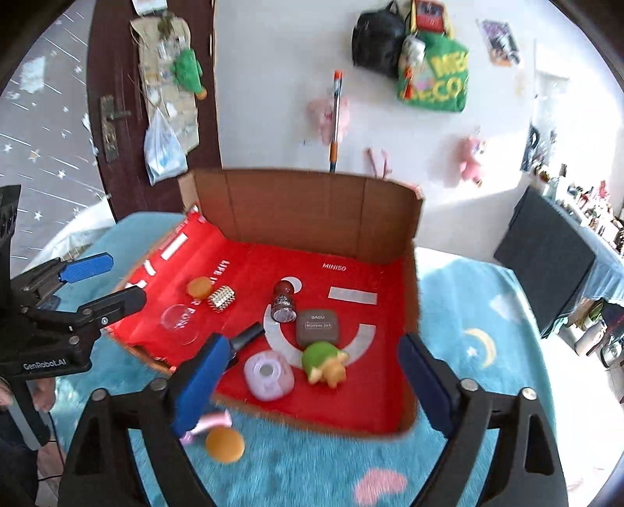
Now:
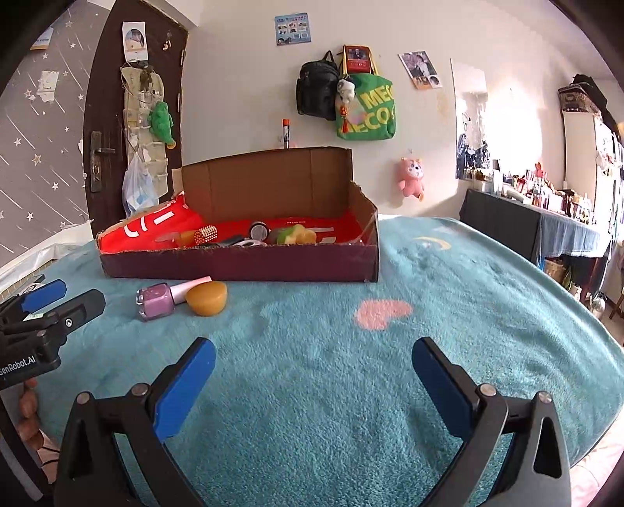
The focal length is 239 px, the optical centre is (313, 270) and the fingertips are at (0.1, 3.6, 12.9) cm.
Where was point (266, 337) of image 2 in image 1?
[278, 497]
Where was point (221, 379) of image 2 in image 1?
out of view
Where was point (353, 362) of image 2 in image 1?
out of view
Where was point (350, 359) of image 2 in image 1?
out of view
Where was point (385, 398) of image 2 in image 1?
out of view
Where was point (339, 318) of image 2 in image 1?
[341, 488]
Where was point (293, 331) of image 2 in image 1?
[300, 496]
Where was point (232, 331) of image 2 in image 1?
[250, 485]
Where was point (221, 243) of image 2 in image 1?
[237, 339]
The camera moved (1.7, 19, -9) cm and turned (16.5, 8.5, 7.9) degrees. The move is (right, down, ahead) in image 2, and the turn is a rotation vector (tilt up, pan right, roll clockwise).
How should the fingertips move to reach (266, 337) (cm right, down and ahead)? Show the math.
In image 1: (278, 497)
Lens distortion: too large to triangulate
Estimated depth ≈ 16.2 cm
Right of the camera ≈ -3.3 cm
Down from the camera ≈ 4.7 cm
Offset = (right, down, depth) - fingertips = (-3.3, 4.7, 16.2) - (0.1, 3.6, 12.9) = (-3.4, 1.1, 3.3) cm
Would closing now pinch that exact spot? no
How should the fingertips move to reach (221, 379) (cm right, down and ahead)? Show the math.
In image 1: out of view, so can't triangulate
Estimated depth ≈ 12.4 cm
Right of the camera ≈ -5.4 cm
Down from the camera ≈ 6.5 cm
Offset = (right, down, depth) - fingertips = (-5.4, 6.5, 12.4) - (0.1, 3.6, 12.9) = (-5.5, 2.9, -0.5) cm
Would closing now pinch that exact spot? no
